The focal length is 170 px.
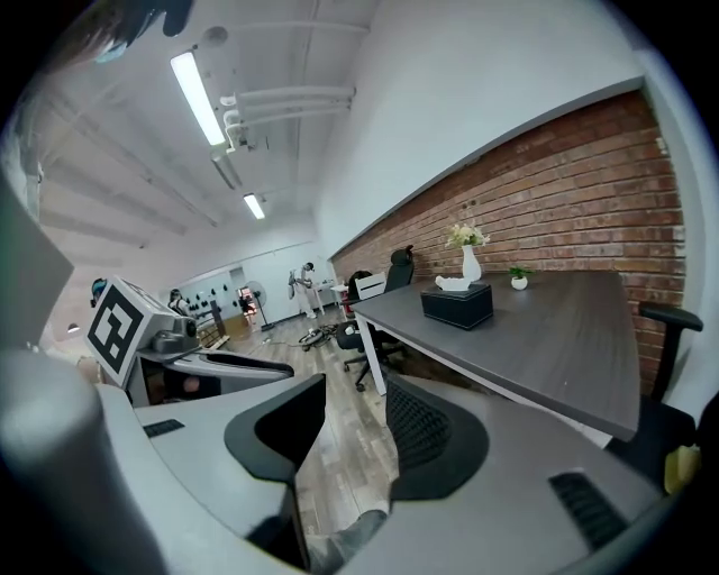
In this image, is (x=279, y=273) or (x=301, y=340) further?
(x=279, y=273)

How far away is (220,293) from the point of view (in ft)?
13.724

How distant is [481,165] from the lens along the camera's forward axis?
0.710 m

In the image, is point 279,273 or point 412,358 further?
point 279,273

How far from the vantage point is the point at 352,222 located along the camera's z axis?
238.1 centimetres

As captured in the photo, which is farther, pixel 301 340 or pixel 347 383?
pixel 301 340

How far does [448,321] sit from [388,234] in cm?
158.3

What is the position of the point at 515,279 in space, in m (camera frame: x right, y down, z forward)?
(0.632, -0.052, 0.533)

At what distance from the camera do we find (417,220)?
1376 millimetres

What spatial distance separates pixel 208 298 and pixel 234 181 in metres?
3.749

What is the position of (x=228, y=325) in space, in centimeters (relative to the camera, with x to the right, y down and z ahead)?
(-383.7, 99.2, 432.6)

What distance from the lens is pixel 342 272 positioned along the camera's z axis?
4.241 metres

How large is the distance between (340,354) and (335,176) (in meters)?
2.620

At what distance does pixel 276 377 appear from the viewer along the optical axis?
0.125 m

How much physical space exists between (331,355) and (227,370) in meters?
2.107

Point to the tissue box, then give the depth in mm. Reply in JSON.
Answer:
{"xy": [457, 304], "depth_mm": 428}

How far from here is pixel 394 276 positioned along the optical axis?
1565 mm

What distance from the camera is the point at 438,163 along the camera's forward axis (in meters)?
0.843
